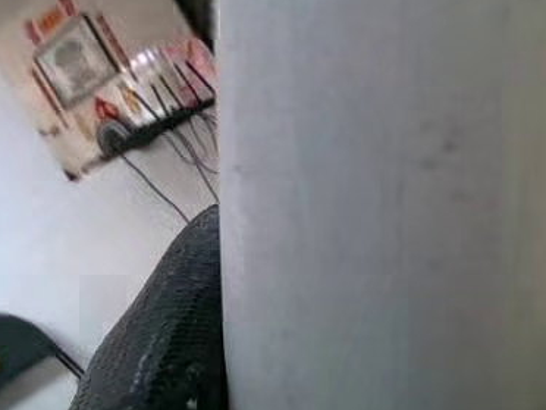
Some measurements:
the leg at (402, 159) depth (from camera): 2.0 in
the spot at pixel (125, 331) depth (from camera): 2.6 in
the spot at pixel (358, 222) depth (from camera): 2.1 in
